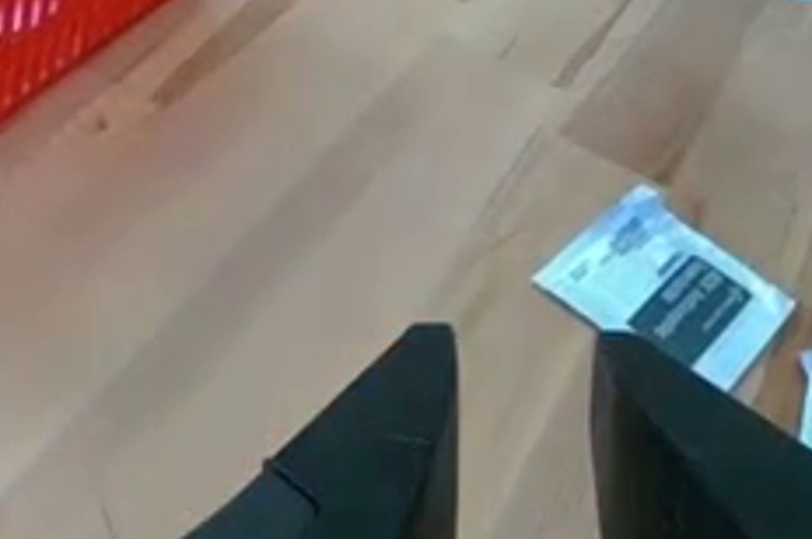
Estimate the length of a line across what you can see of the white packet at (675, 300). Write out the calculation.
Physical size ≈ 5.7 cm
Edge pixels: (587, 232), (754, 360)
Size in the image = √((754 - 587)² + (360 - 232)²) = 210 px
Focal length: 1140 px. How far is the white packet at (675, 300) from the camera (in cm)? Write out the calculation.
Depth = focal length · physical size / size in the image = 1140 · 5.7 / 210 = 30.9 cm
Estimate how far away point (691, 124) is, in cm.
37.1
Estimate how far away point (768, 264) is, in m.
0.330
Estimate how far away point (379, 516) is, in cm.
6.8
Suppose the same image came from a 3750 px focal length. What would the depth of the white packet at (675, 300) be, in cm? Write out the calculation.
Depth = focal length · physical size / size in the image = 3750 · 5.7 / 210 = 101.8 cm
